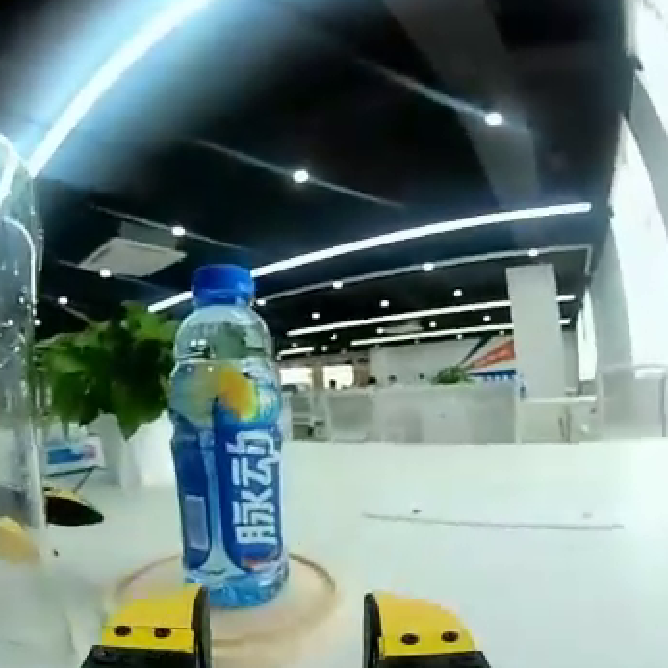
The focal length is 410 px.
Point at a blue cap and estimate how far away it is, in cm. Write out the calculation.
Location: (218, 282)
Opposite edges: (193, 282), (253, 282)
Span in the image = 253 − 193 = 60 px
Physical span ≈ 3.7 cm
Depth = focal length × physical span ÷ span in the image = 410 × 3.7 ÷ 60 = 25.3 cm
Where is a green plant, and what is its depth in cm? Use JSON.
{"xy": [93, 372], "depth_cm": 58.3}
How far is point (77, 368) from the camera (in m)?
0.550
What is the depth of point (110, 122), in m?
2.215
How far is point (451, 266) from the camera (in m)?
4.755
